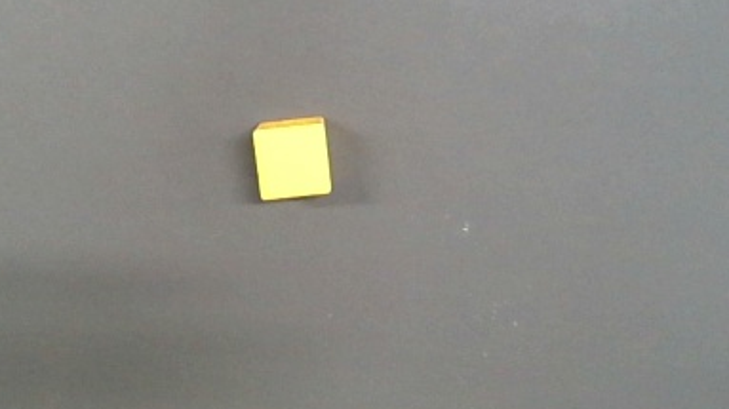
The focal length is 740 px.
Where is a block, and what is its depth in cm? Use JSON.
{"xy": [294, 160], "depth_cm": 51.9}
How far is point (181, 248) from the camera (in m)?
0.585
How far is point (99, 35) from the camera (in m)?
0.559
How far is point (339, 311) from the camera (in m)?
0.588
